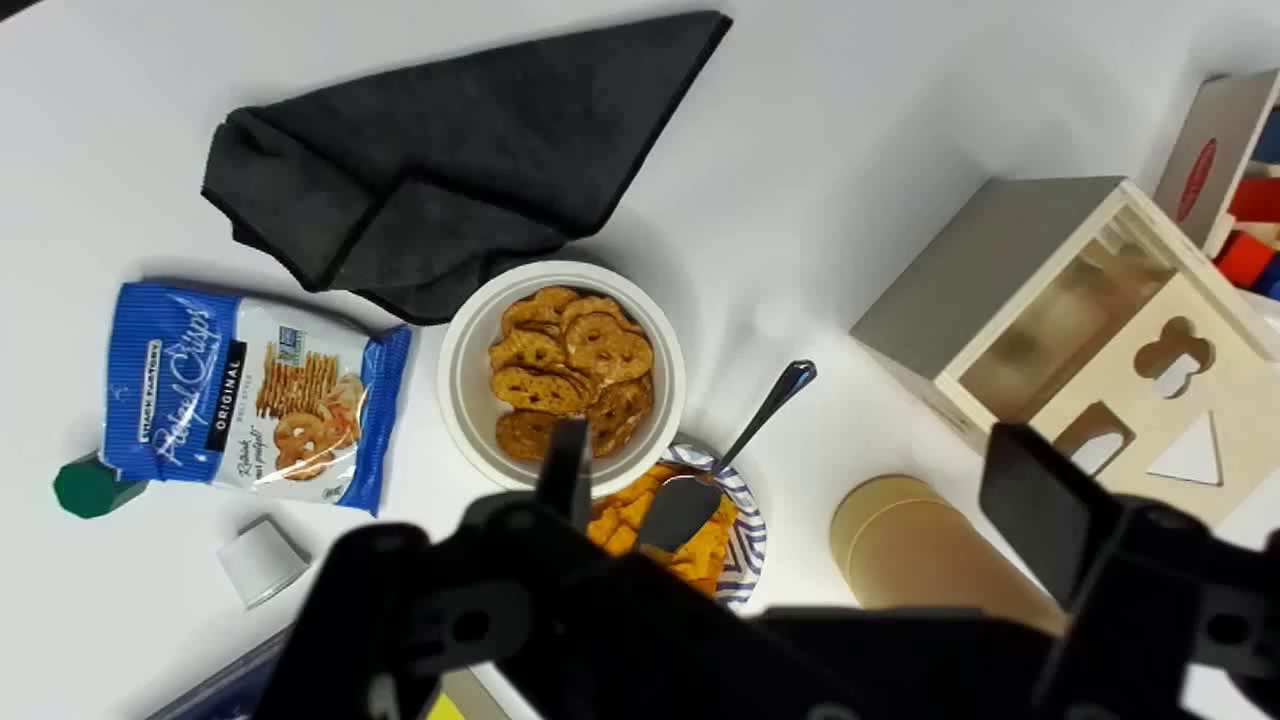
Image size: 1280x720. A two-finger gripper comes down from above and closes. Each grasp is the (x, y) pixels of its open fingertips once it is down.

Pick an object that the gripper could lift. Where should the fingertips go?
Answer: [[220, 526], [313, 587]]

